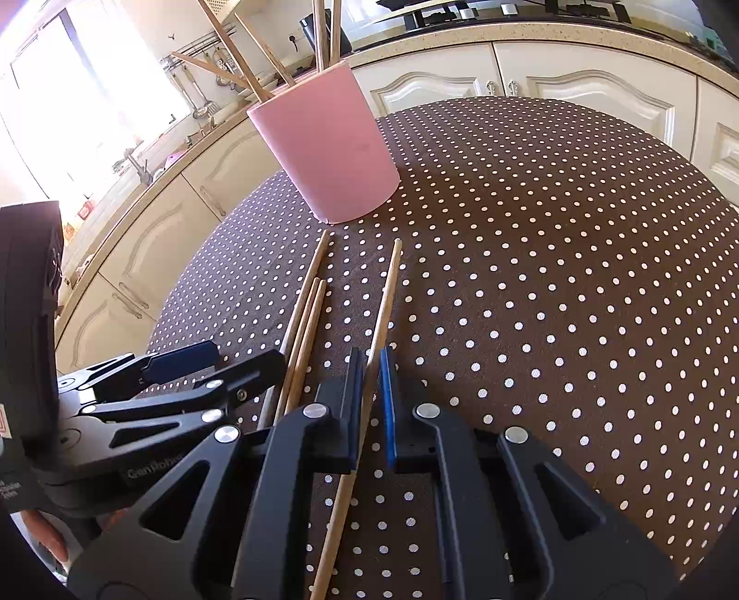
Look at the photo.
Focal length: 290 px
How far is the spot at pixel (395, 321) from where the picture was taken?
Roughly 14.5 cm
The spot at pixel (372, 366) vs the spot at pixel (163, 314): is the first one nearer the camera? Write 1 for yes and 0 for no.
1
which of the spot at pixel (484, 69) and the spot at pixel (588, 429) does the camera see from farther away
The spot at pixel (484, 69)
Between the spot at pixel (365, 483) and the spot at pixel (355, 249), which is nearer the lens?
The spot at pixel (365, 483)
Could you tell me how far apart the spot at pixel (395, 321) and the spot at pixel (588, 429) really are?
Roughly 10.7 cm
